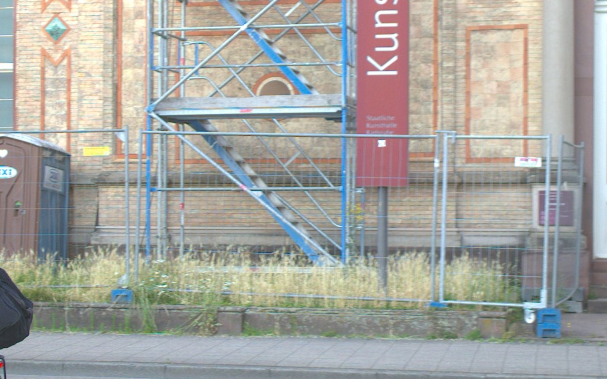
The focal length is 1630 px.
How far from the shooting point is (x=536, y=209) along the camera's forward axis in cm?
2167

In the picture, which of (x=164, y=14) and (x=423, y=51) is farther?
(x=164, y=14)

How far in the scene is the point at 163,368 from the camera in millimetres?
15327

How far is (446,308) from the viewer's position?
17.7 meters

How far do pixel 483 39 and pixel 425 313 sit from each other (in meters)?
5.51

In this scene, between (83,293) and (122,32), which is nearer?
(83,293)

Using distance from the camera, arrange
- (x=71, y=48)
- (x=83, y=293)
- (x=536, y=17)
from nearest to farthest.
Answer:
(x=83, y=293)
(x=536, y=17)
(x=71, y=48)

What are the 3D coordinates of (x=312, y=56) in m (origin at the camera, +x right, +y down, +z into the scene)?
(0.13, -1.82, 22.41)

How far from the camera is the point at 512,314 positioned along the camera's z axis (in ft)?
57.3

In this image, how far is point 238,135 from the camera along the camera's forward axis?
74.0 feet

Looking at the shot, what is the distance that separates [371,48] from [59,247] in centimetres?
523

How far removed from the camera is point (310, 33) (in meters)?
22.3

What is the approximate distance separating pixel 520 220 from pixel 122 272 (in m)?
5.60

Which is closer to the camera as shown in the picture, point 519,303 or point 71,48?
point 519,303

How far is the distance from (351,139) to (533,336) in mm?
5418

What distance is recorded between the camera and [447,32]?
21.9 metres

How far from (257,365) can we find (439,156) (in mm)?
7248

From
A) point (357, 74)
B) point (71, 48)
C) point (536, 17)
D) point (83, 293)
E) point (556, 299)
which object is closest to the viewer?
point (556, 299)

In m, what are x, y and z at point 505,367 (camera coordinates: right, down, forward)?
(1.91, 1.67, 15.41)

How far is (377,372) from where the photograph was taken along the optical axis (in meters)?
15.1

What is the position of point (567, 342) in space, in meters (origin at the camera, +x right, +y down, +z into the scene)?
(2.78, 1.61, 17.21)

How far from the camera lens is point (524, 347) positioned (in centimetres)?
1695

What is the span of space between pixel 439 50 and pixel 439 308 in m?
5.27
